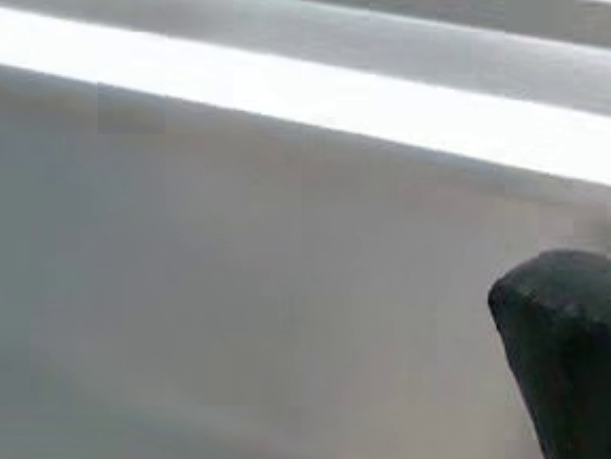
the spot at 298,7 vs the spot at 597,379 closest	the spot at 597,379
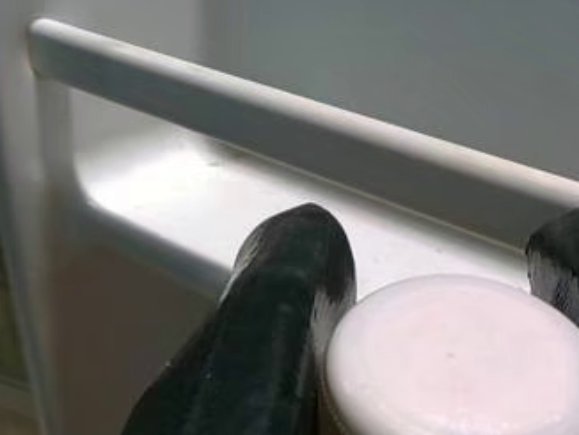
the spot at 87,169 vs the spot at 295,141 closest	the spot at 295,141
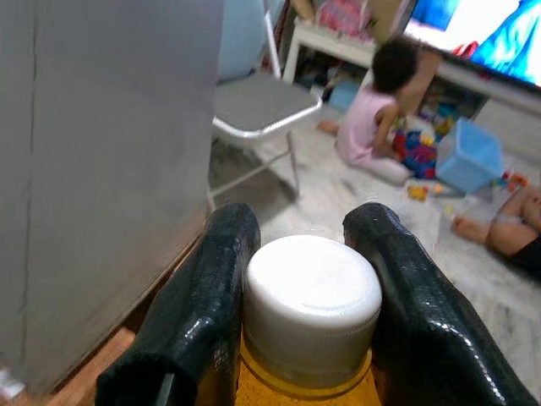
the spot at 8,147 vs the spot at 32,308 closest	the spot at 8,147
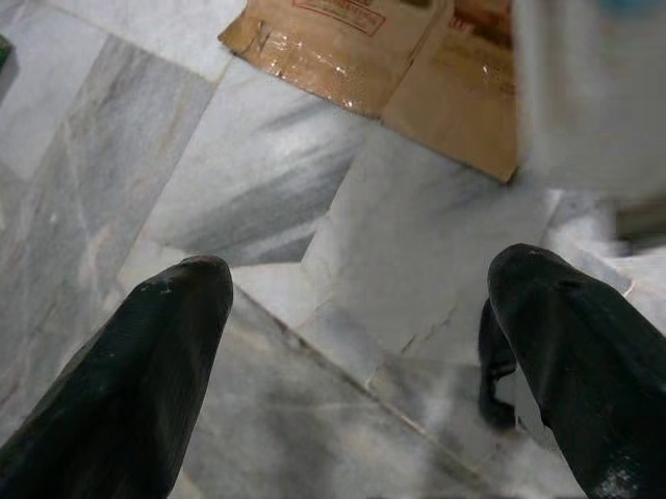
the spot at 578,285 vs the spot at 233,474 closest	the spot at 578,285
